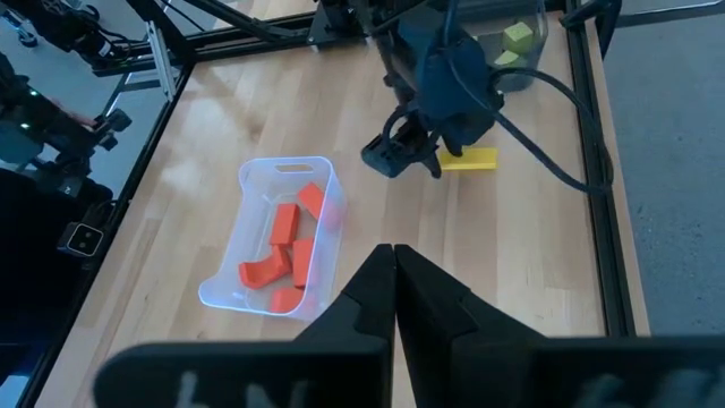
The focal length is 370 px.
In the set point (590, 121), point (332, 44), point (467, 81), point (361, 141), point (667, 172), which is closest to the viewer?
point (467, 81)

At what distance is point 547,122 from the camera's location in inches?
18.96

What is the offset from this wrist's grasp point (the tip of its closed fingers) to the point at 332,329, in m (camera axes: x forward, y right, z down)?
(-0.050, -0.015, 0.002)

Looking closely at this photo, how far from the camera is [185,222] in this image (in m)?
0.588

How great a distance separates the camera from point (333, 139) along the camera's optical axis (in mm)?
576

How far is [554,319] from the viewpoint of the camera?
376mm

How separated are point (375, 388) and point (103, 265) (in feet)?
2.335

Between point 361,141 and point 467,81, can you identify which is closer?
point 467,81

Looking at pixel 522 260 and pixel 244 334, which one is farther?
pixel 244 334

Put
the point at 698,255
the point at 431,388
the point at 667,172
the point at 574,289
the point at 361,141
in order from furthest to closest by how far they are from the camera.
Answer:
the point at 667,172
the point at 698,255
the point at 361,141
the point at 574,289
the point at 431,388

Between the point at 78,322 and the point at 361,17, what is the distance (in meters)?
0.607

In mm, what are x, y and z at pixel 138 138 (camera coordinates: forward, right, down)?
(773, -474, -138)

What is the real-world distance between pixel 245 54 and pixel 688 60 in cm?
155.1

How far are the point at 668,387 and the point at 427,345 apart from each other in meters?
0.043

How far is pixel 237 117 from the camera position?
670 millimetres

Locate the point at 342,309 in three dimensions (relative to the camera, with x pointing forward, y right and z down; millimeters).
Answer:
(66, -3, 19)

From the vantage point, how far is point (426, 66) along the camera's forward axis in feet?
0.962

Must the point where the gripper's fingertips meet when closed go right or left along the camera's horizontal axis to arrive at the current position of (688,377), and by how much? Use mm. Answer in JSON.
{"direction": "right", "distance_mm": 20}

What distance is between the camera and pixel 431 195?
48.3 centimetres

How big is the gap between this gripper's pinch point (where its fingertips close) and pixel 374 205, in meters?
0.392

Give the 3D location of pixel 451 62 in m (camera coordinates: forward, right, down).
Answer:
(0.294, 0.073, -0.114)

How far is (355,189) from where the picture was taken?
521mm

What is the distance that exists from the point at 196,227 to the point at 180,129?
238 millimetres

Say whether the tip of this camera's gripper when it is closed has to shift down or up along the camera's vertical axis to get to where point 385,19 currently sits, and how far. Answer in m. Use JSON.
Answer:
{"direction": "up", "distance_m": 0.178}

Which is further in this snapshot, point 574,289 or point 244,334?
point 244,334

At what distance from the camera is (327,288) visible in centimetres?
46.1

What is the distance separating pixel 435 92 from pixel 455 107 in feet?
0.088
